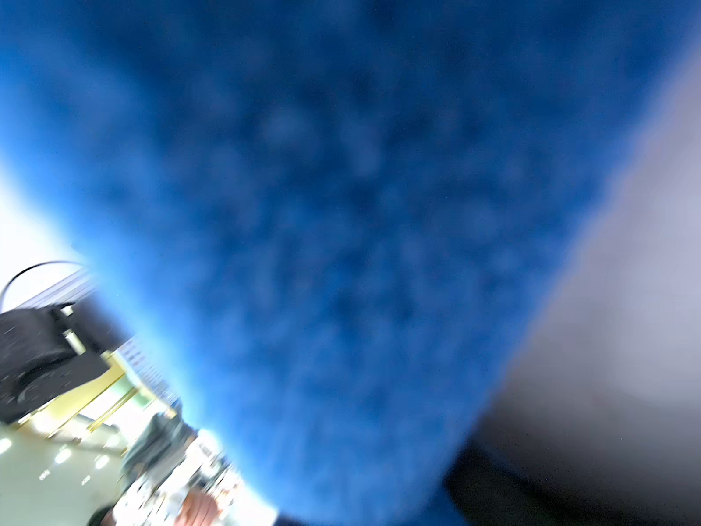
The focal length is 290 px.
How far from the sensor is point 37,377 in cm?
24.3

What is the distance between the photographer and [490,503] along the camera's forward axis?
0.277ft

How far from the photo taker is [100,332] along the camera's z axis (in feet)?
0.965

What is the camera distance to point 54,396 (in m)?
0.261

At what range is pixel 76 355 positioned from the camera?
27.3 cm

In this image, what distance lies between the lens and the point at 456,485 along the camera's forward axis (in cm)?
8.8
